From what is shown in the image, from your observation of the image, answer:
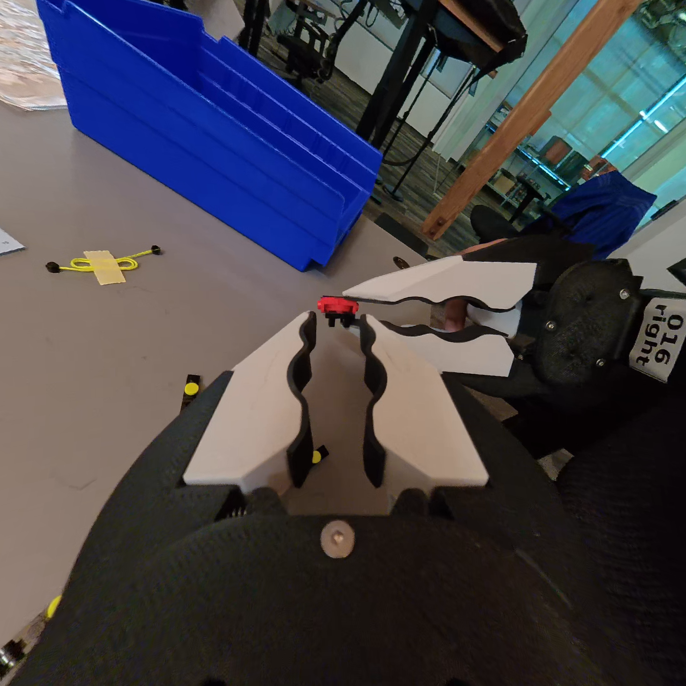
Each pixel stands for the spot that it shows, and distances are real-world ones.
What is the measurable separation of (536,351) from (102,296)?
11.23 inches

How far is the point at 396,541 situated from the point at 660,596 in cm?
20.7

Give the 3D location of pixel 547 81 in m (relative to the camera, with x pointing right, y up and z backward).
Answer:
(1.338, 1.715, -1.886)

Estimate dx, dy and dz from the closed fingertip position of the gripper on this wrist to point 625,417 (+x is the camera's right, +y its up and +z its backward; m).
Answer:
(0.260, -0.083, -0.113)

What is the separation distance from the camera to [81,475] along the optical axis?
0.146 meters

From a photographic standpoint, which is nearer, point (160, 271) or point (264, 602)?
point (264, 602)

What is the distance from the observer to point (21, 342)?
16.6cm

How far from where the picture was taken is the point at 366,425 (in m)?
0.081

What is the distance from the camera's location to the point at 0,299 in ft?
0.567

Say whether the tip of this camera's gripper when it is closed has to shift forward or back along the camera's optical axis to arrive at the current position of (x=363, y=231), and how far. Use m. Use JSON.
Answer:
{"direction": "forward", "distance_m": 0.317}

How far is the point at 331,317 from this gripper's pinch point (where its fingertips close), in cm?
0.8

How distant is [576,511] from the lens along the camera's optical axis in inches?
8.16

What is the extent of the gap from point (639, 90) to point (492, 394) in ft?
20.932

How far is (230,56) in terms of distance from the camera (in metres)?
0.371

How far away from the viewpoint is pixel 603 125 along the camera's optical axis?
164.77 inches

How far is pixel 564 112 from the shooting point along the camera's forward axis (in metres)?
4.329

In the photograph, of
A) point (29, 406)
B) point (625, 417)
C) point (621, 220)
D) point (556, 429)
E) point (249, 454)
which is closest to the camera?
point (249, 454)

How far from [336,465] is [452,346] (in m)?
0.123

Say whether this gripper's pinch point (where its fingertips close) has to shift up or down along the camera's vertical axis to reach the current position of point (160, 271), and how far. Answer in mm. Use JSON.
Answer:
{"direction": "up", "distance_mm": 45}

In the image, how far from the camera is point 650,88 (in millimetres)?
3822

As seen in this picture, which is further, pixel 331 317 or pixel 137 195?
pixel 137 195

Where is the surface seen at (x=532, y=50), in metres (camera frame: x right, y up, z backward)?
(2.536, 3.911, -3.844)

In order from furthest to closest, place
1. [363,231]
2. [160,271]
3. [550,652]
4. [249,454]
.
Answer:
[363,231], [160,271], [249,454], [550,652]

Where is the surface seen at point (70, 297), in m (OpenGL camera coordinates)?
(-0.182, 0.031, -0.193)

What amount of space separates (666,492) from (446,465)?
226mm

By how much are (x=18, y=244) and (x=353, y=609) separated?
289mm
